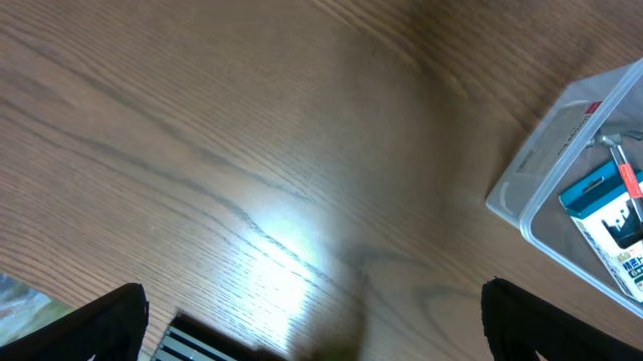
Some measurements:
### What distance separates pixel (200, 279) from the camera? Report lengths in cm. Round it.
39 centimetres

### How far off is pixel (467, 277) from whoever took this picture? Report lengths in cm. Round it.
38 centimetres

### Could you check if pixel (289, 164) is closer to the camera than 10 centimetres? Return a boolean.
false

### Where along the depth axis is pixel (214, 174), counting from the camera? Report lengths in cm. Round it.
37 centimetres

### From this vantage point, how far off is pixel (297, 25)? Report lengths in cm. Round it.
34 centimetres

### distance camera pixel (205, 36)
Report lengths in cm. Round it.
35 centimetres

### depth from camera for pixel (36, 186)
Report lengths in cm. Round it.
37 centimetres

### Distance between pixel (200, 279) and pixel (214, 174) please
Report lengths in cm. Round it.
13 centimetres

